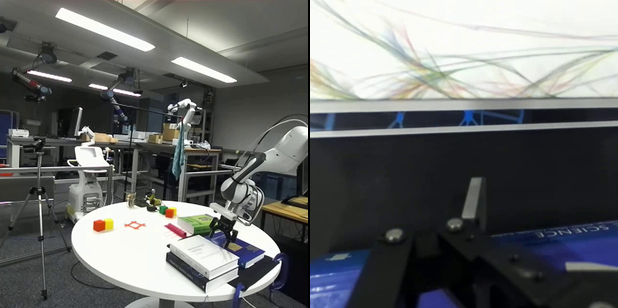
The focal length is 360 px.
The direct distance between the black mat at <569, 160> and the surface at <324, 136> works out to 154 millimetres.
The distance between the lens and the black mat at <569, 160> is 233 millimetres.
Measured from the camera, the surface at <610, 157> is 234 millimetres away.
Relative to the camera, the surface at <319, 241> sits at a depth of 229 millimetres.
